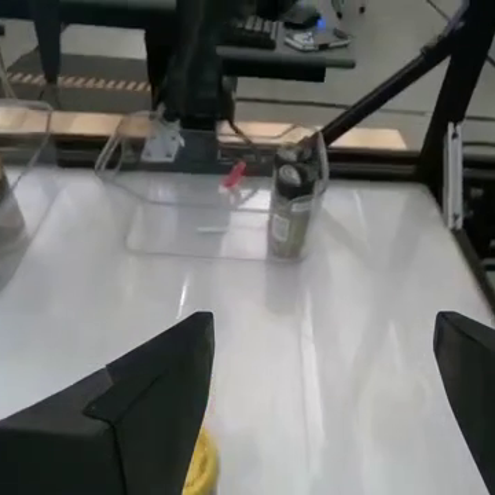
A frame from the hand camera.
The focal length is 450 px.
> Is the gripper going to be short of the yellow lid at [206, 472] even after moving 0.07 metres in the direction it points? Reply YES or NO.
YES.
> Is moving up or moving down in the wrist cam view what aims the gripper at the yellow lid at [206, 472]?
Down.
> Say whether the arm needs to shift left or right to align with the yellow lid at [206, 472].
Left.
